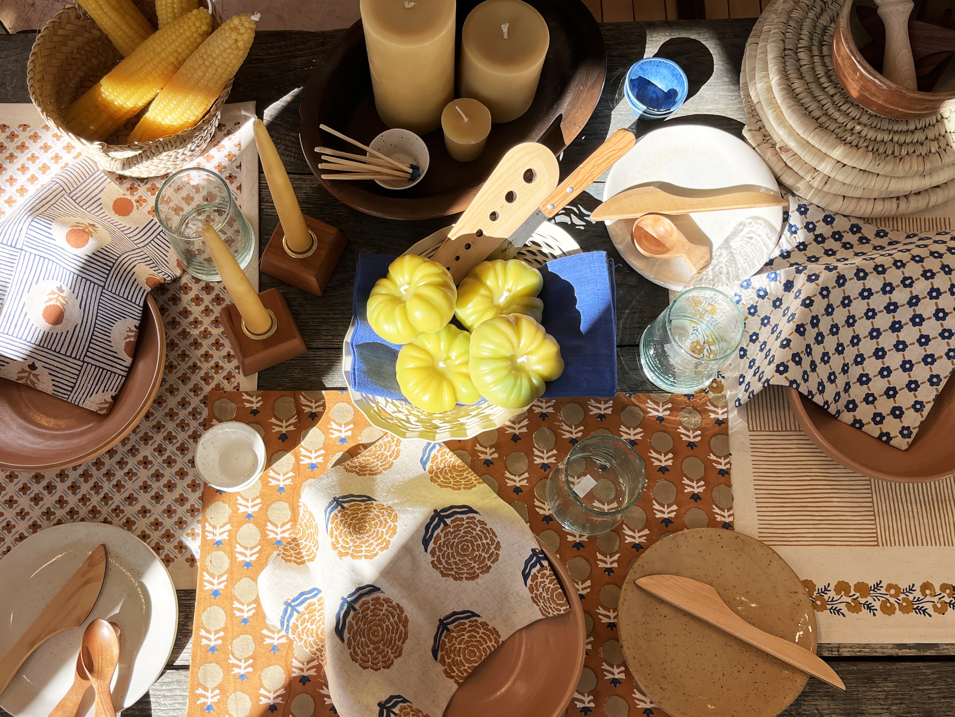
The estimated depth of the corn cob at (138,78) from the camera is 0.865 meters.
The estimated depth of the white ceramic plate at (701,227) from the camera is 0.917 meters.
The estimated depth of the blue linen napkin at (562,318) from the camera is 0.831 meters.
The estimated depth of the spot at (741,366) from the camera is 0.885 meters.
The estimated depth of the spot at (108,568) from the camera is 0.838 meters.
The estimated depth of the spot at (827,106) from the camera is 0.853 meters.
